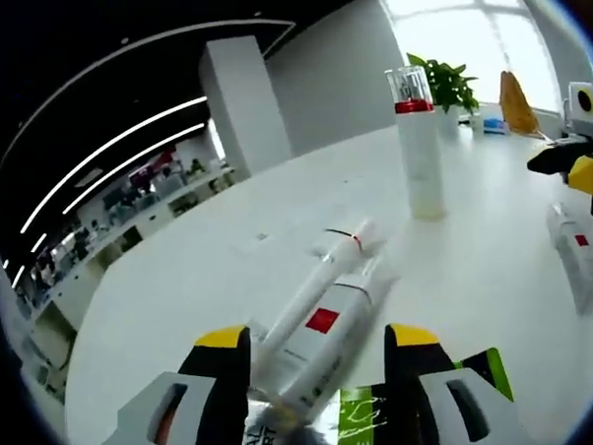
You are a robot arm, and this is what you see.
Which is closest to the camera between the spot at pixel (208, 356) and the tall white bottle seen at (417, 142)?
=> spot at pixel (208, 356)
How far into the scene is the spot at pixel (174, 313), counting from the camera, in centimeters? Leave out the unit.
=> 19.9
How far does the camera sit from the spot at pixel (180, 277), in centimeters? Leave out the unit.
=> 27.7
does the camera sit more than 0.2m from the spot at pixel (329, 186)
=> yes
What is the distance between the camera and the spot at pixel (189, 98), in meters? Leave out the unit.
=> 3.447
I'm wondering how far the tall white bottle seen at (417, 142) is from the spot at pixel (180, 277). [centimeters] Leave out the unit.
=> 35.3
